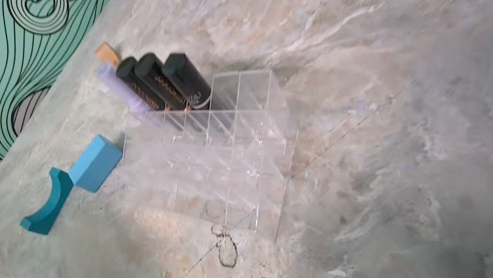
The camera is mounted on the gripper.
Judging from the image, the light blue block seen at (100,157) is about 2.3 inches long.
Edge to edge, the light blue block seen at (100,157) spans 1.4 inches.
